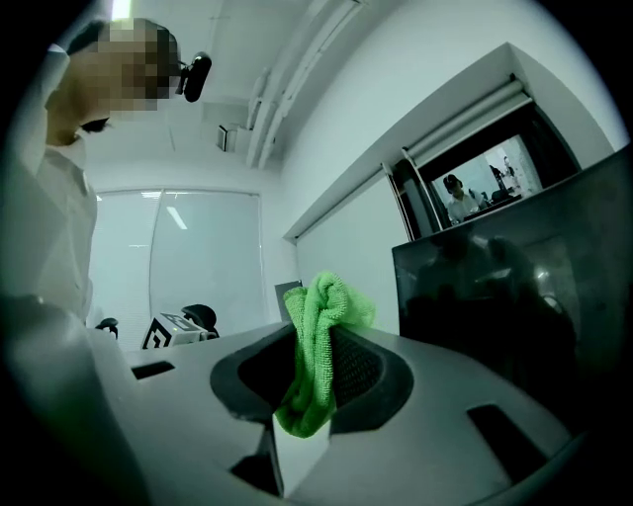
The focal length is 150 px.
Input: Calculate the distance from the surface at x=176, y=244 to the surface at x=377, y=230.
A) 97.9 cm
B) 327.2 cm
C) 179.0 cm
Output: C
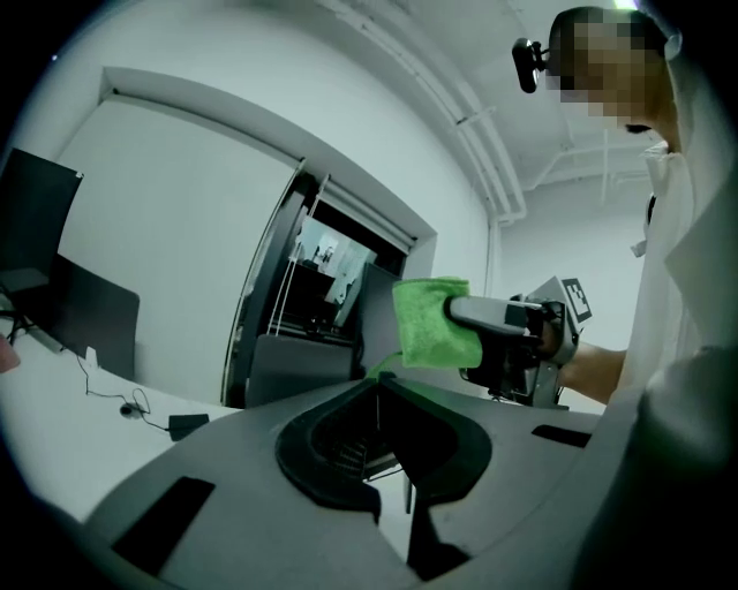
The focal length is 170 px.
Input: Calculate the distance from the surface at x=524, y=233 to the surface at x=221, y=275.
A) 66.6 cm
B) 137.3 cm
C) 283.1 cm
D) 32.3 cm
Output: C
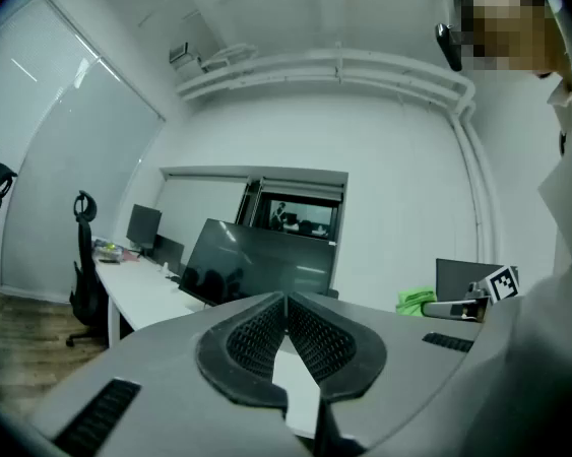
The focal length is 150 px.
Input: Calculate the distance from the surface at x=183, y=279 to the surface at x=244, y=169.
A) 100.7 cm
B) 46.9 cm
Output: A
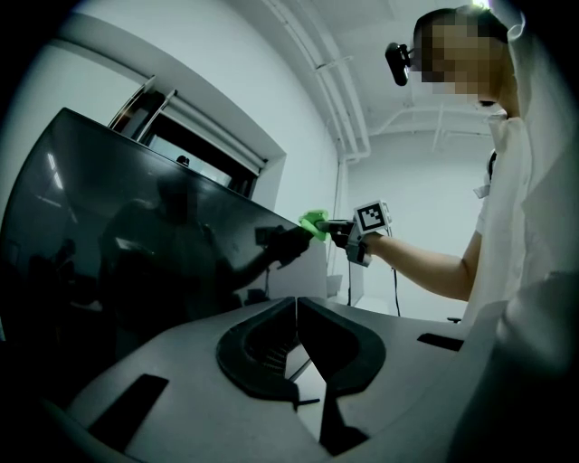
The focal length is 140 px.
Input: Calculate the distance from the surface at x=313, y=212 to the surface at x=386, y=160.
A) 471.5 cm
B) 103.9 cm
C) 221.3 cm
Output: C
